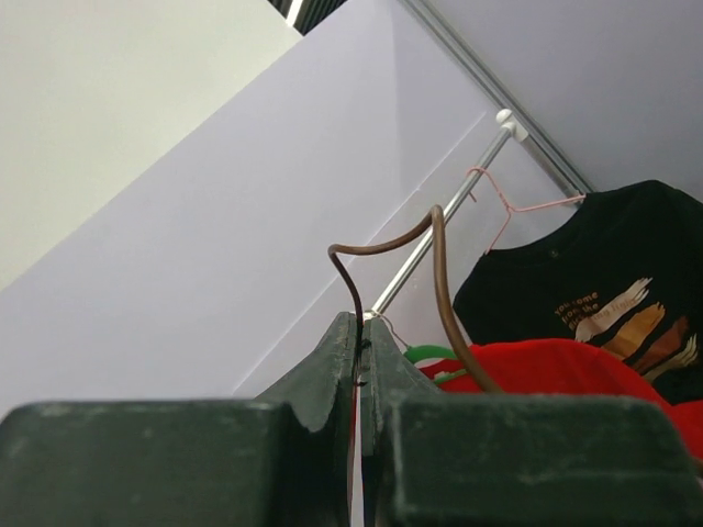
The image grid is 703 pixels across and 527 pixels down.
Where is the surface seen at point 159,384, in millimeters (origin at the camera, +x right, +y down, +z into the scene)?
(-295, 187, 735)

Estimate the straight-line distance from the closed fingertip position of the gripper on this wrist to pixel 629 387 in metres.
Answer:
0.531

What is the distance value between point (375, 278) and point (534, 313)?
295 millimetres

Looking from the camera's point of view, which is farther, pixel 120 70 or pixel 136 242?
pixel 120 70

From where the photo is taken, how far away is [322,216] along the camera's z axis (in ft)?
2.855

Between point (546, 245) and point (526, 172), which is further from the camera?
point (526, 172)

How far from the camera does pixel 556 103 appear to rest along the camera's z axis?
96.6 centimetres

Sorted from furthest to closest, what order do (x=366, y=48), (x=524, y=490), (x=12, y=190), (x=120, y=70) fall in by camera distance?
(x=366, y=48), (x=120, y=70), (x=12, y=190), (x=524, y=490)

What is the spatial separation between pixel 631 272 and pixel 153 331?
2.513 ft

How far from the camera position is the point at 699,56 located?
0.732 meters

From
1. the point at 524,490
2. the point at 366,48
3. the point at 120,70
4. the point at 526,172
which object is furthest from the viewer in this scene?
the point at 526,172

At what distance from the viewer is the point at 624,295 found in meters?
0.772

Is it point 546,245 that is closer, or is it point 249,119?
point 546,245

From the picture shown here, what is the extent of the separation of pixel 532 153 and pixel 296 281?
60.8 cm

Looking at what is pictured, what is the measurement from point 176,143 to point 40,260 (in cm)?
29.4

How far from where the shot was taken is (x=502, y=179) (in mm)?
1011

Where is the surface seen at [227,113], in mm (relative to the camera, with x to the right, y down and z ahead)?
(-219, -266, 848)

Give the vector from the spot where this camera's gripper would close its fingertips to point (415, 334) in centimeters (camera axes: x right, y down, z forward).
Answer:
(11.9, 11.4, 73.4)

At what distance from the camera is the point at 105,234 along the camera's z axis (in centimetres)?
75.1

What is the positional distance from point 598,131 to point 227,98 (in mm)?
735

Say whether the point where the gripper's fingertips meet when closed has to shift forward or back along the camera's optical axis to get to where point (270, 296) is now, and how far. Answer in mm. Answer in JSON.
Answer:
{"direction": "forward", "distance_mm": 665}

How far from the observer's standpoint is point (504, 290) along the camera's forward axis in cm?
84.4

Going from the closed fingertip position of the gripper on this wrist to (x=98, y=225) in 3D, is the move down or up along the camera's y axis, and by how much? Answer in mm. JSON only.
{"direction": "up", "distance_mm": 78}

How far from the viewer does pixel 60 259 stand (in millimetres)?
725

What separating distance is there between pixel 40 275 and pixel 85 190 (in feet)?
0.528

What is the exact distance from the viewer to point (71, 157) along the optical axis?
79.3 centimetres

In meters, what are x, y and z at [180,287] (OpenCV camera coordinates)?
(-0.275, 0.038, 0.772)
